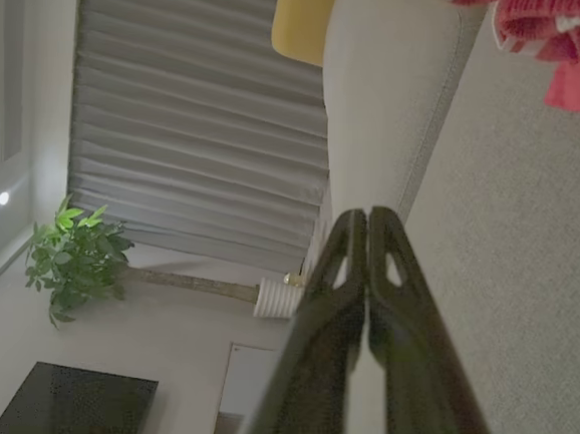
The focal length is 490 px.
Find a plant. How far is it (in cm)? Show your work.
Pixel: (74, 247)
Edges: (27, 282), (121, 233)
Apparent size = sqrt((121 - 27)**2 + (282 - 233)**2) = 106 px
True size ~ 71.8 cm
Depth = focal length * true size / apparent size = 490 * 71.8 / 106 = 331.9 cm
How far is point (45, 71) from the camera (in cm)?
370.7
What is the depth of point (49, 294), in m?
3.572
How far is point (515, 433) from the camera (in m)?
0.227
